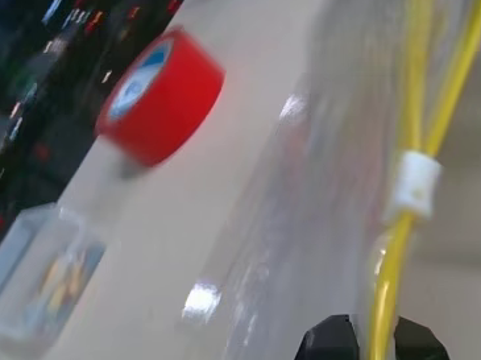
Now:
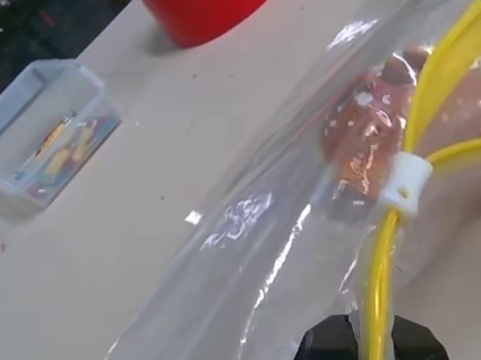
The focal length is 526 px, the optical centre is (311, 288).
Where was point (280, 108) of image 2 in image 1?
[235, 211]
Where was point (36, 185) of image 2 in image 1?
[41, 324]
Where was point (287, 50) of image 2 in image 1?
[235, 153]
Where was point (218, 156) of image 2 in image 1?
[190, 267]
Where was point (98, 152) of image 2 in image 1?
[91, 280]
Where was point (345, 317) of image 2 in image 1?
on the gripper
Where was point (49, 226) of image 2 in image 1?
out of view
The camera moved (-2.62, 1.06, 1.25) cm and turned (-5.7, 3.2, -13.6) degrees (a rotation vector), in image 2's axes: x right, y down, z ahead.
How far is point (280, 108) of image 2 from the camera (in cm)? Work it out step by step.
In image 1: (235, 211)
Lens distortion: small
Without the rotation = (235, 211) rotated by (5.7, -3.2, 13.6) degrees = (230, 136)
Shift in x = 230 - 280 = -50 px
Pixels from centre = 230 - 311 = -81 px
Depth = (focal length * move right - pixels from centre * move ahead) / shift = (526 * (-2.62) - (-81) * 1.25) / (-50) = (-1378.12 - (-101.25)) / (-50) = -1276.87 / (-50) = 25.5 cm
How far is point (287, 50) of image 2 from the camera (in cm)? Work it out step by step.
In image 1: (235, 153)
Lens distortion: small
Without the rotation = (235, 153) rotated by (5.7, -3.2, 13.6) degrees = (244, 76)
Shift in x = 244 - 287 = -43 px
Pixels from centre = 244 - 311 = -67 px
Depth = (focal length * move right - pixels from centre * move ahead) / shift = (526 * (-2.62) - (-67) * 1.25) / (-43) = (-1378.12 - (-83.75)) / (-43) = -1294.37 / (-43) = 30.1 cm
